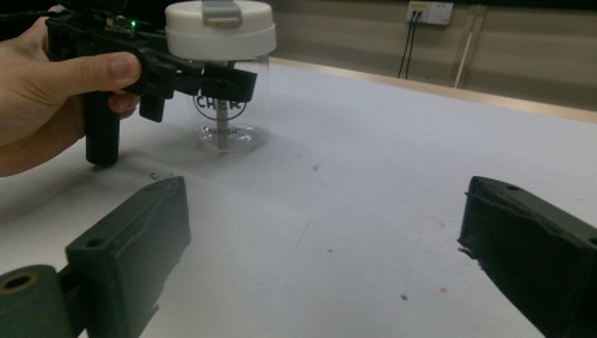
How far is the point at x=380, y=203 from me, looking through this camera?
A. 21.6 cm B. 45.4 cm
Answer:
A. 21.6 cm
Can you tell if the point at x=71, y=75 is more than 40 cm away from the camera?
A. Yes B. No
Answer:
B. No
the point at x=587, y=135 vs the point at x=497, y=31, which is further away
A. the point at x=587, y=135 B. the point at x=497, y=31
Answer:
B. the point at x=497, y=31
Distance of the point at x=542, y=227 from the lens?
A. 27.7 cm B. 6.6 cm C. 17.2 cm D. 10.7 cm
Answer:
B. 6.6 cm
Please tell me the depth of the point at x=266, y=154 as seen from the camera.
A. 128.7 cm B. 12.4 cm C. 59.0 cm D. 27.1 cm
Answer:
D. 27.1 cm
